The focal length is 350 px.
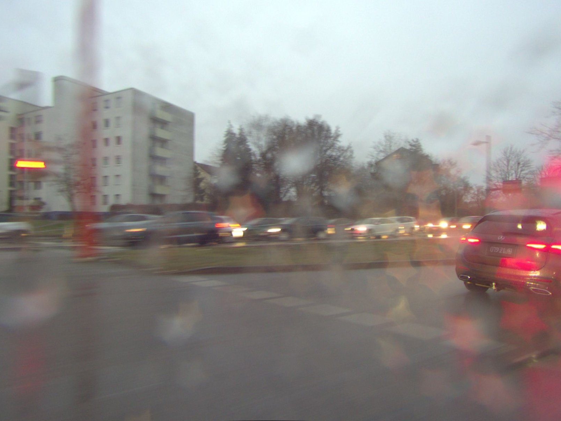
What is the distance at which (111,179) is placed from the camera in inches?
1992

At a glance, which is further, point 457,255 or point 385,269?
point 385,269

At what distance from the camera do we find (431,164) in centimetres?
6158

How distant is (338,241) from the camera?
51.6ft

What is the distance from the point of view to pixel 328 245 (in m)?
14.7

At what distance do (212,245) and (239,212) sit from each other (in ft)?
88.8

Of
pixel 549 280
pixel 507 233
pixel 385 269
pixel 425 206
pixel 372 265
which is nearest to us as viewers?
pixel 549 280

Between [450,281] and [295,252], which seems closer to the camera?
[450,281]

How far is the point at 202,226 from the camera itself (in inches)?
588

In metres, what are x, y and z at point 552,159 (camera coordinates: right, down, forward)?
(21.09, -3.77, 27.46)

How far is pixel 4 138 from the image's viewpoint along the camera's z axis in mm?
60468

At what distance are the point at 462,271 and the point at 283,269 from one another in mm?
4278

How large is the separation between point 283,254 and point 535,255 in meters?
6.73

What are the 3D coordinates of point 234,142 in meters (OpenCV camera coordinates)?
(-4.91, -6.96, 36.77)

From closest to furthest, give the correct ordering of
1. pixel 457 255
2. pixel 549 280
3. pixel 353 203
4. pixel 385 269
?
pixel 549 280, pixel 457 255, pixel 385 269, pixel 353 203

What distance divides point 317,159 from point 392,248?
3481cm

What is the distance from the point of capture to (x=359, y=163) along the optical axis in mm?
45536

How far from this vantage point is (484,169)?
541 cm

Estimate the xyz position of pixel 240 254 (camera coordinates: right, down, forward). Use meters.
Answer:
(-1.23, 1.31, 10.54)

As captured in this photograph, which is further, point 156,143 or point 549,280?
point 156,143

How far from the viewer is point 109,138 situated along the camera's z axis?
50898mm

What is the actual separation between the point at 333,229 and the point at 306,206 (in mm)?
19485

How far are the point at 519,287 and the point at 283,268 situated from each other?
16.7 feet
